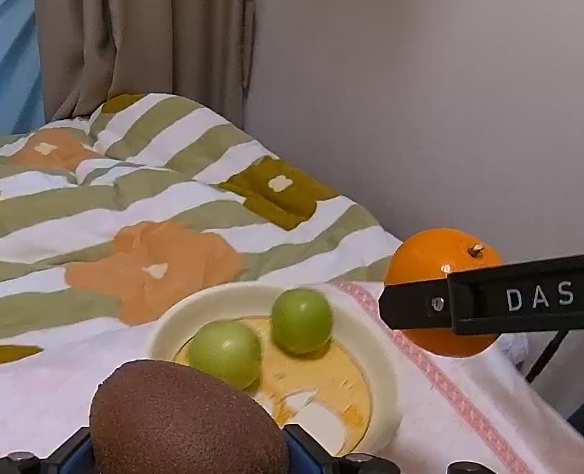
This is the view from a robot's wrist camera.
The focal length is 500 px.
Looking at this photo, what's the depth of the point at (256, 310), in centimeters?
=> About 43.0 cm from the camera.
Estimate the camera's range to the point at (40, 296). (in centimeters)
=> The depth is 64.5 cm.
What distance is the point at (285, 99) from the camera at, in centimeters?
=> 141.1 cm or so.
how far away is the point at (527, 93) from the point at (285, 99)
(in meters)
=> Somewhere around 0.736 m.
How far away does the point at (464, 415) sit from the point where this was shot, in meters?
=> It's about 0.388 m away.
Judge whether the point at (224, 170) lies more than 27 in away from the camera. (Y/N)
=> Y
